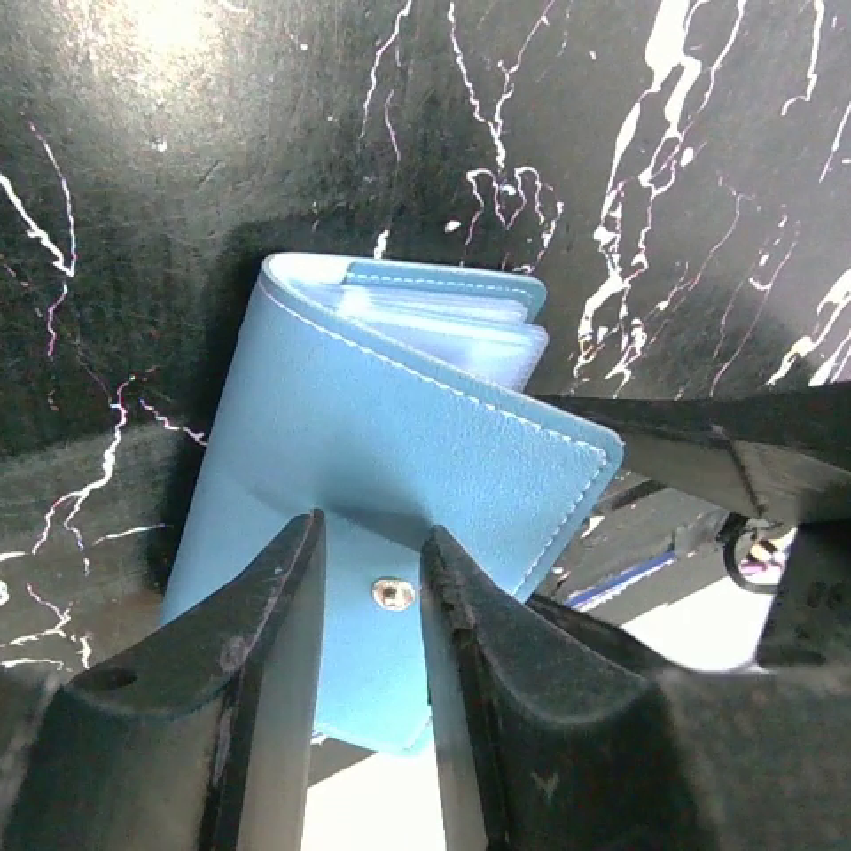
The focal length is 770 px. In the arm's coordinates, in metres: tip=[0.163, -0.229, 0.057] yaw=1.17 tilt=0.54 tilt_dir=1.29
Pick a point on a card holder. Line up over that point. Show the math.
Card holder: at (380, 426)
Spot straight below the gripper: (366, 522)
Gap right in the image ≈ 0.006 m
Gap up in the image ≈ 0.020 m
Image right, in the arm's axes = (cos(yaw), sin(yaw)) = (cos(1.17), sin(1.17)) = (0.390, 0.921)
Image up, in the arm's axes = (-sin(yaw), cos(yaw)) = (-0.921, 0.390)
Move = gap right · image right + gap up · image up = 0.006 · (0.390, 0.921) + 0.020 · (-0.921, 0.390) = (-0.016, 0.013) m
Goal = tip + move = (0.163, -0.229) + (-0.016, 0.013) = (0.147, -0.216) m
Distance to move = √((-0.016)² + 0.013²) = 0.021 m
Lined up already (within 0.02 m)? 0.021 ≥ 0.02, so no
